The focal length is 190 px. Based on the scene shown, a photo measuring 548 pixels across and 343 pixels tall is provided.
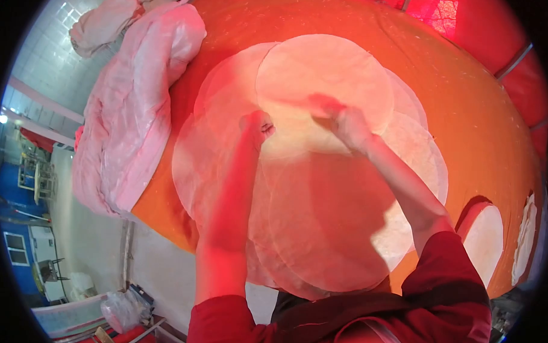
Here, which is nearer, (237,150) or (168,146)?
(237,150)

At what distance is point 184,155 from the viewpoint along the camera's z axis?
45.3cm

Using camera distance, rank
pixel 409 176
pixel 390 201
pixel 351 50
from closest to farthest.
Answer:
pixel 409 176 < pixel 390 201 < pixel 351 50

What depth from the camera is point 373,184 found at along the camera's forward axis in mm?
384

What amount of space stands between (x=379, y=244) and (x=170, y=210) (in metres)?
0.53

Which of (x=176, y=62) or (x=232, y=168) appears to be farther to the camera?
(x=176, y=62)

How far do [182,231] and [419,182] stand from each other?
1.745 ft

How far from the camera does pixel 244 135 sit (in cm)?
31.8

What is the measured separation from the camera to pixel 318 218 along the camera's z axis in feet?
1.28

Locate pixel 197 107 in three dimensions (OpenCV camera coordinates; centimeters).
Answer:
(-21.9, -17.9, 47.1)

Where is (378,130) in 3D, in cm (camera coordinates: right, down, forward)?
(25.9, -10.1, 39.9)

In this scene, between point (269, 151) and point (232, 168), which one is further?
point (269, 151)

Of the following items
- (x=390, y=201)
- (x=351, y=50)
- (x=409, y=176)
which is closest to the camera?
(x=409, y=176)

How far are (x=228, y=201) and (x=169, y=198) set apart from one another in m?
0.27

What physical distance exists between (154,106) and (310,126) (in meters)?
0.42

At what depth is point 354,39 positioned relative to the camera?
442mm

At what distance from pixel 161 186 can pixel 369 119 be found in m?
0.58

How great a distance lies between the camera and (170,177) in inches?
17.59

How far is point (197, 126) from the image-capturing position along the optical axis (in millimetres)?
462

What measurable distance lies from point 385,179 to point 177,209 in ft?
1.57

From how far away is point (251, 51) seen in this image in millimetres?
481

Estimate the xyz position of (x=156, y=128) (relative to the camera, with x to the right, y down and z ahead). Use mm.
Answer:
(-323, -117, 425)

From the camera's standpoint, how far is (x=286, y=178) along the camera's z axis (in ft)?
1.36
